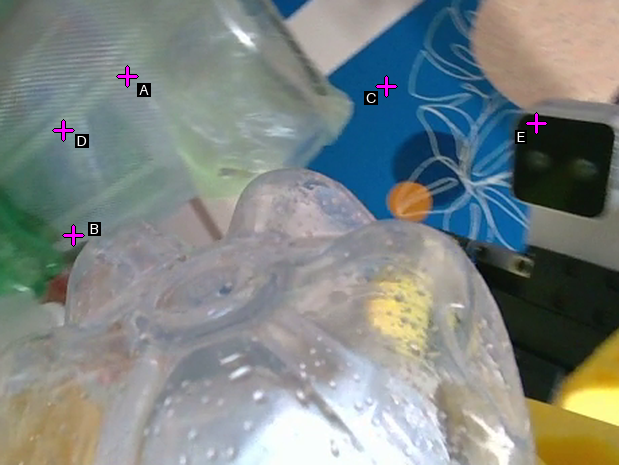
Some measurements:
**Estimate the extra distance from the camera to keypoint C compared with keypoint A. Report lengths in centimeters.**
Approx. 43.5 cm

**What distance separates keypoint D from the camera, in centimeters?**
Approx. 36.9 cm

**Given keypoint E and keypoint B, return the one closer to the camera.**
Keypoint E

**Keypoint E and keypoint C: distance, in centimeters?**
Approx. 58.2 cm

